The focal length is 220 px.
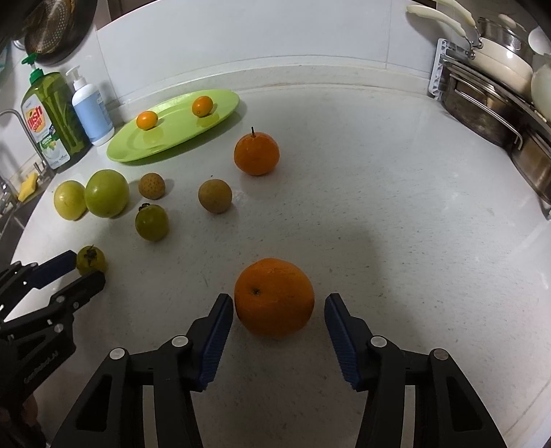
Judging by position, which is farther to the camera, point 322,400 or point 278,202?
point 278,202

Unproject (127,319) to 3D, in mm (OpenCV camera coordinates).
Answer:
(-109, 68, 126)

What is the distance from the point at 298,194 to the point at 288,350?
4.90 inches

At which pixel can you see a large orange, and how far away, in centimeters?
[274, 297], 9.7 centimeters

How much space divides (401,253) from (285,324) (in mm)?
105

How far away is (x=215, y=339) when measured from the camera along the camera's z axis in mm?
79

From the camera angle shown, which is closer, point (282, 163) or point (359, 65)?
point (282, 163)

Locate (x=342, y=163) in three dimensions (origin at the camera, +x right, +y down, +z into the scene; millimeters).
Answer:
(67, -62, 214)

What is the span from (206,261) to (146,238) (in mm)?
58

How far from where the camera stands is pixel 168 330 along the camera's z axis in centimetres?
12.3

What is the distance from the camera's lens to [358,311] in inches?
4.87

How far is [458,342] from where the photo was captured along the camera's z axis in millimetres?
98

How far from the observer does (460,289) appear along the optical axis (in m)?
0.121

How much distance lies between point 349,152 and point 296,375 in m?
0.214

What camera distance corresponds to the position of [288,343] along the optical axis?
0.116m

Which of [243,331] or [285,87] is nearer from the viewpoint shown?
[243,331]

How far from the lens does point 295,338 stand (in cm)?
11.7

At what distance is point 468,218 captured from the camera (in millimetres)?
161
